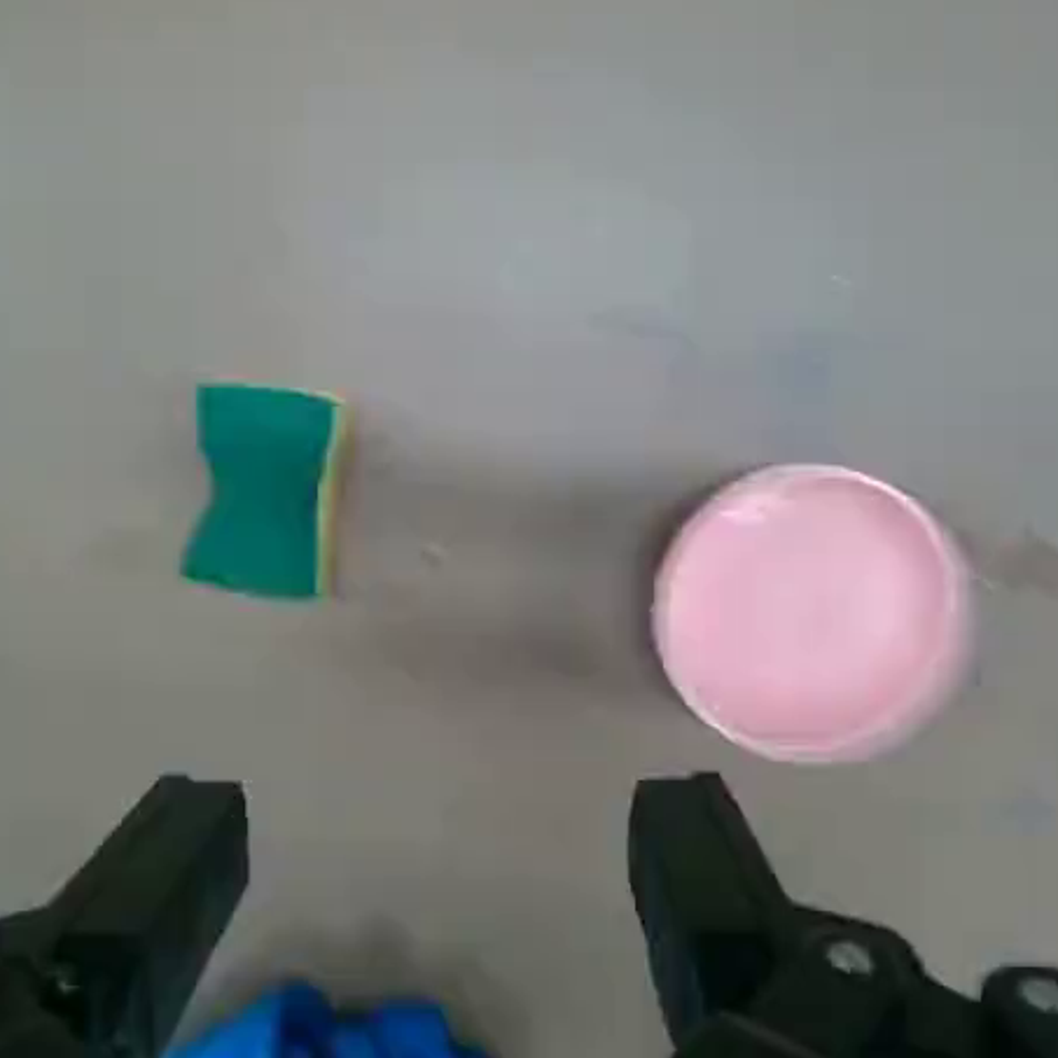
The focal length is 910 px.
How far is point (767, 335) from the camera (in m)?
0.44
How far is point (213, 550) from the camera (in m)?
0.47
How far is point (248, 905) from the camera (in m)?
0.50
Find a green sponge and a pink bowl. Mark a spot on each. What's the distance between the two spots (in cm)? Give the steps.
Green sponge: pixel (269, 440), depth ≈ 45.1 cm
Pink bowl: pixel (809, 615), depth ≈ 44.4 cm
Offset across the image ≈ 28.1 cm
Depth offset = 45.1 − 44.4 = 0.7 cm
Total distance = √(offset across the image² + depth offset²) = √(28.1² + 0.7²) = 28.1 cm
